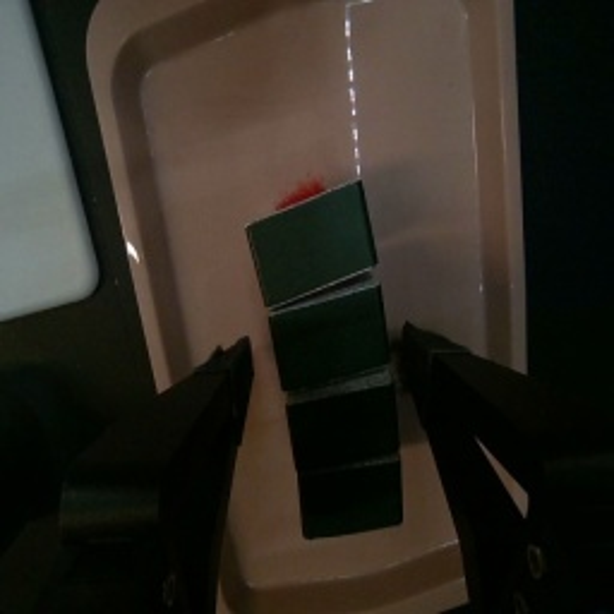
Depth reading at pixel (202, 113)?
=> 14.7 cm
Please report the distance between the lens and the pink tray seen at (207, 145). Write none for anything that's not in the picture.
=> 15.0 cm
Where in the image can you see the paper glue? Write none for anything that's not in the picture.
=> none
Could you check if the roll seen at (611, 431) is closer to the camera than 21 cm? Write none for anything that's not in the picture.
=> none
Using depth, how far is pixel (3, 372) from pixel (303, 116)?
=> 15.3 cm
